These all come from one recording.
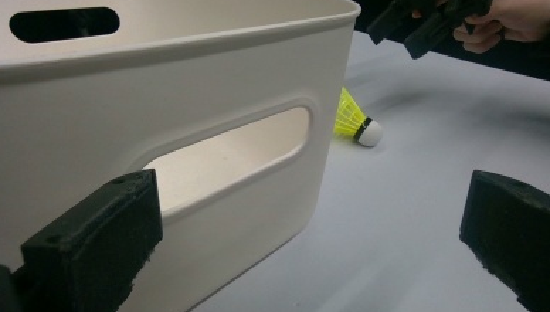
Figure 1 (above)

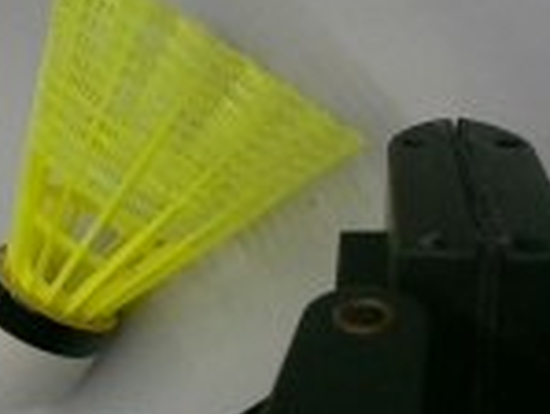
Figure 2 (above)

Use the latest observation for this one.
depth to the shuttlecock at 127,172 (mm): 134
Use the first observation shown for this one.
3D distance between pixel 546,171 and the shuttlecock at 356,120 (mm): 197
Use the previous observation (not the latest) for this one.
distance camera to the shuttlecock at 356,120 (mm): 314
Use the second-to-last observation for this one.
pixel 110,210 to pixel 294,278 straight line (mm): 151
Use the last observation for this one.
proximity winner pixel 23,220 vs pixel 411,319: pixel 411,319
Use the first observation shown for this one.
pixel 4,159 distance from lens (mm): 83
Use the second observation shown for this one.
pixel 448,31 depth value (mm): 174
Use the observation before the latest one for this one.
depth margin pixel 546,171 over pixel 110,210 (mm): 232
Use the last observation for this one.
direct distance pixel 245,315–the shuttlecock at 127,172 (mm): 44
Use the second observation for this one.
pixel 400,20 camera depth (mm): 178
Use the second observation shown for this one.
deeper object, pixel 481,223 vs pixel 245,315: pixel 245,315
